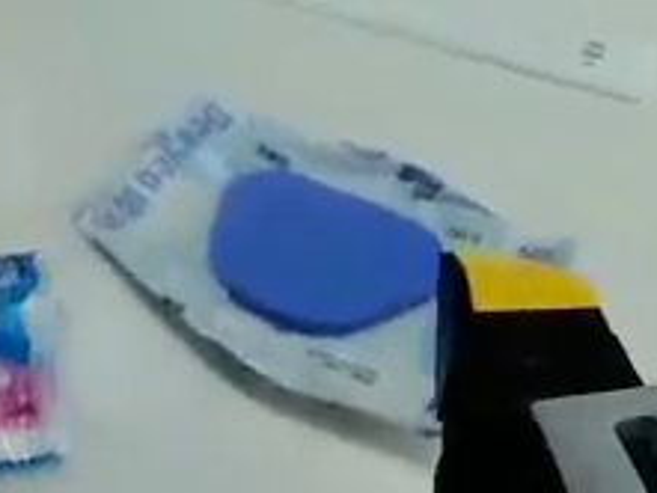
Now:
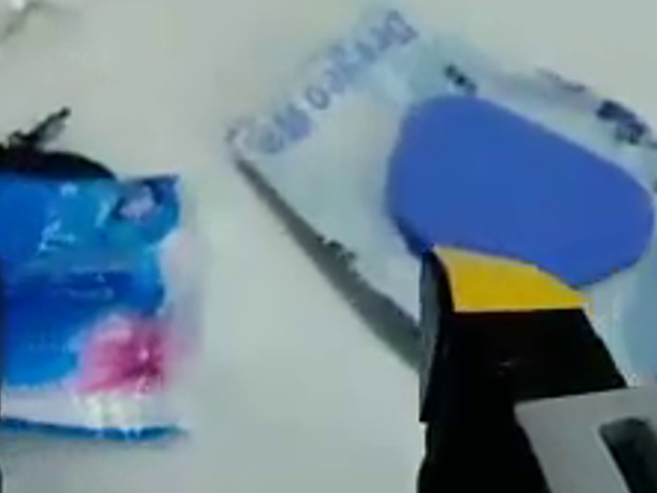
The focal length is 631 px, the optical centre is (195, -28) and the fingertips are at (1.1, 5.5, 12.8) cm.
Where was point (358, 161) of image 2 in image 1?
[185, 232]
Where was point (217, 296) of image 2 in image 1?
[74, 349]
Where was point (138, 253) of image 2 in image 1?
[6, 314]
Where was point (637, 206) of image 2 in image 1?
[430, 252]
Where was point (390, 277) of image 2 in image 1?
[217, 325]
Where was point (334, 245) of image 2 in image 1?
[167, 300]
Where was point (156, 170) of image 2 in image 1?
[18, 249]
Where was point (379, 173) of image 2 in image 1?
[202, 241]
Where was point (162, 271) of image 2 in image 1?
[26, 328]
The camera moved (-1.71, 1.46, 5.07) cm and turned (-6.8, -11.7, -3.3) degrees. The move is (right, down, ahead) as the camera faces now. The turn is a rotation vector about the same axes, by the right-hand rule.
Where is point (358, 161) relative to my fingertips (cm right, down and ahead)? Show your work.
Match in image 1: (185, 232)
Lens distortion: too large to triangulate
Estimated depth ≈ 23.5 cm
Right of the camera ≈ 6.4 cm
Down from the camera ≈ 7.5 cm
From the fingertips = (right, down, depth) − fingertips = (6.4, 7.5, 23.5) − (1.1, 5.5, 12.8) = (5.3, 2.0, 10.7) cm
Between the fingers? no
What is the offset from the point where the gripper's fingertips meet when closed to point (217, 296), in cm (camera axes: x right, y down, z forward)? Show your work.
Match in image 1: (74, 349)
Lens distortion: too large to triangulate
Estimated depth ≈ 20.6 cm
Right of the camera ≈ 0.8 cm
Down from the camera ≈ 11.7 cm
From the fingertips = (right, down, depth) − fingertips = (0.8, 11.7, 20.6) − (1.1, 5.5, 12.8) = (-0.3, 6.2, 7.8) cm
Between the fingers? no
